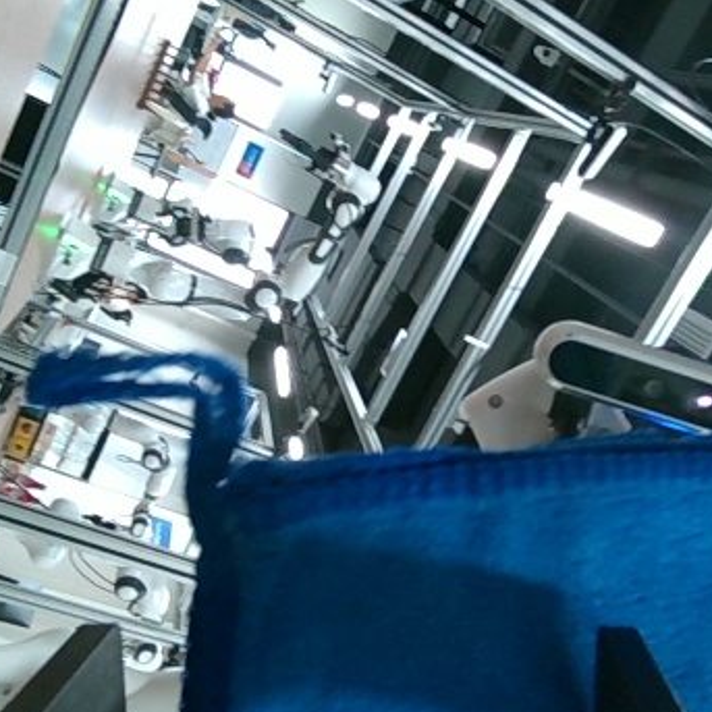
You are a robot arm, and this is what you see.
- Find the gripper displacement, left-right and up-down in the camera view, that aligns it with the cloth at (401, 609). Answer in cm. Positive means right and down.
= 0.9, -2.1
